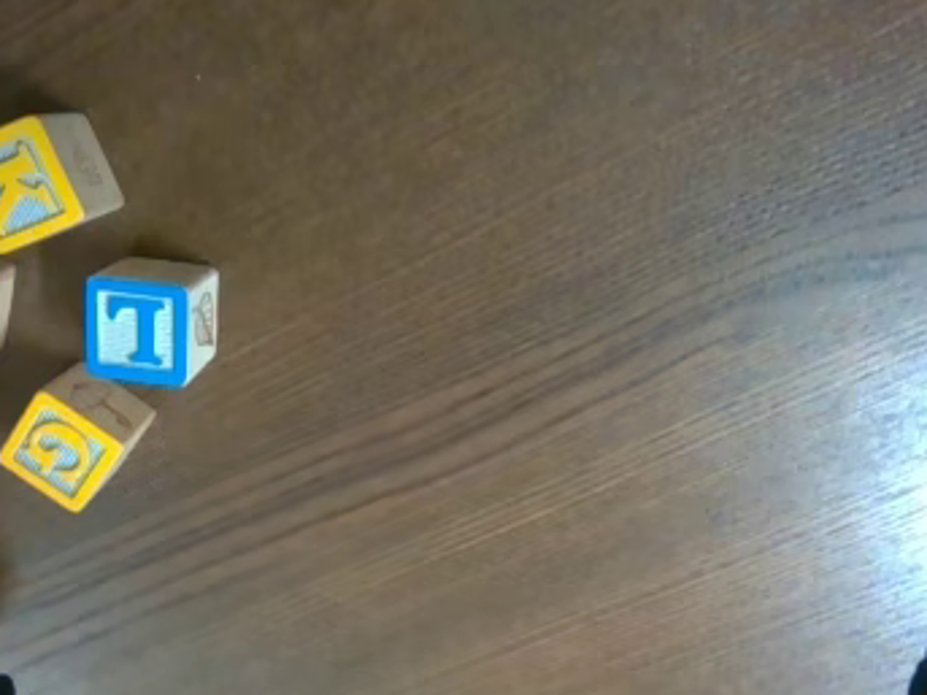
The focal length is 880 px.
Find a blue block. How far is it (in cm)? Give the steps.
Pixel: (139, 312)
Edge pixels: (87, 331), (187, 331)
Span in the image = 187 - 87 = 100 px
Actual span ≈ 3.0 cm
Distance = focal length × actual span / span in the image = 880 × 3.0 / 100 = 26.4 cm
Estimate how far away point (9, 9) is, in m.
0.257
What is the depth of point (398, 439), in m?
0.292
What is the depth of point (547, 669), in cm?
31.9
